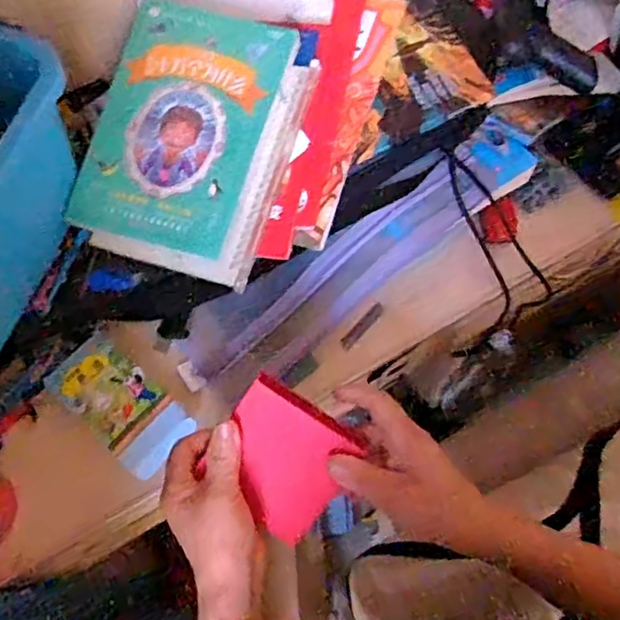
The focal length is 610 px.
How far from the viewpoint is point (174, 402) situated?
556 millimetres

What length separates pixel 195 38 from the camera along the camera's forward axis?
54.0 centimetres

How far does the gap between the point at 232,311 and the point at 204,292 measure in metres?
0.032

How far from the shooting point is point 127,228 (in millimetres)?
535

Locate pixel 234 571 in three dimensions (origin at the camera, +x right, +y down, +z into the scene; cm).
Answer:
(-5.0, 17.5, 41.0)

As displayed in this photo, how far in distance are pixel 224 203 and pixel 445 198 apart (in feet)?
0.686

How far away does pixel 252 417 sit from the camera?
43.7cm

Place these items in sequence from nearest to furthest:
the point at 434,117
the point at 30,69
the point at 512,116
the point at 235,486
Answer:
the point at 235,486, the point at 30,69, the point at 434,117, the point at 512,116

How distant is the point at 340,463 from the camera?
17.02 inches

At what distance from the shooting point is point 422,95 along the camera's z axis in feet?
1.841

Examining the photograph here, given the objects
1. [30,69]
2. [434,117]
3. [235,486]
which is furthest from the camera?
[434,117]

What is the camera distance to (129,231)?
53.5 cm

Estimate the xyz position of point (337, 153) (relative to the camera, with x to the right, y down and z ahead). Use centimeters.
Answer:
(2.5, -13.8, 54.4)

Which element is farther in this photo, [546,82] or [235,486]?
[546,82]

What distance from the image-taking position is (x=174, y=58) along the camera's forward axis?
1.791 feet

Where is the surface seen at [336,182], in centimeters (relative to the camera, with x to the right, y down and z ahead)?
(2.3, -11.2, 54.2)

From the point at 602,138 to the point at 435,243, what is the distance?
0.670 ft

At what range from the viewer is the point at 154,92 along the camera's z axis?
1.782 feet

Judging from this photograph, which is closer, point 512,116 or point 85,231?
point 85,231

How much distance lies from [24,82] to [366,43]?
298 mm

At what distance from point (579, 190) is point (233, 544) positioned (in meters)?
0.508

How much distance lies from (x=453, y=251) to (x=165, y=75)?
0.312 metres

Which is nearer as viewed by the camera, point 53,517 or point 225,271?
point 225,271
